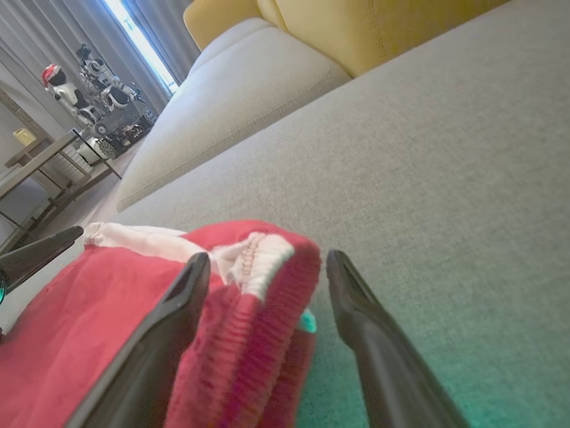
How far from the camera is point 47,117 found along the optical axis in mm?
3184

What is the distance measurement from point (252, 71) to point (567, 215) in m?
0.71

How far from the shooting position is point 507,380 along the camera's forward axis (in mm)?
89

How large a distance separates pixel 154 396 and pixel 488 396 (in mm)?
98

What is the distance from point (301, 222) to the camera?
0.18 metres

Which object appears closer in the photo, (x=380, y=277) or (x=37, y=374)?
(x=380, y=277)

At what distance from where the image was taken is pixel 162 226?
26.7cm

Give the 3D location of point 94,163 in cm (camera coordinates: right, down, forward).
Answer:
(-220.8, -59.2, 326.4)

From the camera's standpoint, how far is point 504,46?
0.23 meters

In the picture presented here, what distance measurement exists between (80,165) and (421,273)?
11.936 feet

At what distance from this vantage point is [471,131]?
0.17 m

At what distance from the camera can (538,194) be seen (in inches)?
4.99

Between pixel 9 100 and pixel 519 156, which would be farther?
pixel 9 100

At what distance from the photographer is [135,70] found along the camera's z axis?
3292 millimetres

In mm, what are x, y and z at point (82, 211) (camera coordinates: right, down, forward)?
(-1501, -19, 2061)

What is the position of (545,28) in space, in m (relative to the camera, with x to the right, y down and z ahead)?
(0.190, -0.136, 0.225)

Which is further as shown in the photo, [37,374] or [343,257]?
[37,374]

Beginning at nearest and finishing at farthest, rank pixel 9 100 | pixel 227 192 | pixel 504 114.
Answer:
1. pixel 504 114
2. pixel 227 192
3. pixel 9 100

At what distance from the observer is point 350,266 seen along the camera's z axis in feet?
0.32

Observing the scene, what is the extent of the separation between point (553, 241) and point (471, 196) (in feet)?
0.12

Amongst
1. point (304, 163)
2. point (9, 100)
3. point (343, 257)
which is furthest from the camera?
point (9, 100)

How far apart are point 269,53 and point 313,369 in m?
0.83

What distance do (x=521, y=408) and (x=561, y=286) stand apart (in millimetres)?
44
